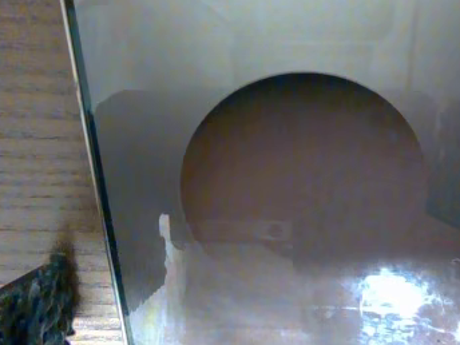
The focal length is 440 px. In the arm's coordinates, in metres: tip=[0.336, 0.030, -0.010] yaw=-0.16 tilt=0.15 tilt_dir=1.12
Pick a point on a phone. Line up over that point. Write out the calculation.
Phone: pixel (302, 32)
Where the gripper would land: (292, 293)
Error right in the image: about 0.001 m
Error up in the image: about 0.056 m
Image right, in the arm's axes = (cos(yaw), sin(yaw)) = (cos(-0.16), sin(-0.16)) = (0.987, -0.159)
Image up, in the arm's axes = (-sin(yaw), cos(yaw)) = (0.159, 0.987)
Move = error right * image right + error up * image up = 0.001 * (0.987, -0.159) + 0.056 * (0.159, 0.987) = (0.010, 0.055) m
Goal = tip + move = (0.336, 0.030) + (0.010, 0.055) = (0.346, 0.085) m
Distance to move = sqrt(0.010^2 + 0.055^2) = 0.056 m
Lined up already (within 0.02 m)? 0.056 >= 0.02, so no
